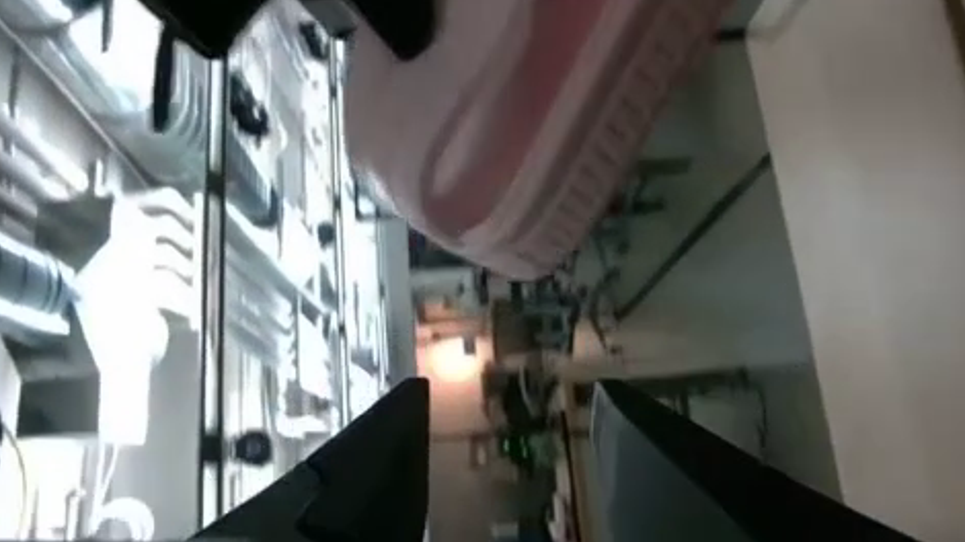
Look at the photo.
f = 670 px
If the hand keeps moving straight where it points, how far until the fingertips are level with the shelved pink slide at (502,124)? Approx. 67 mm.
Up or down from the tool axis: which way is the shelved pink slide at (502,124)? Up.
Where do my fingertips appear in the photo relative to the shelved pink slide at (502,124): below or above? Below.
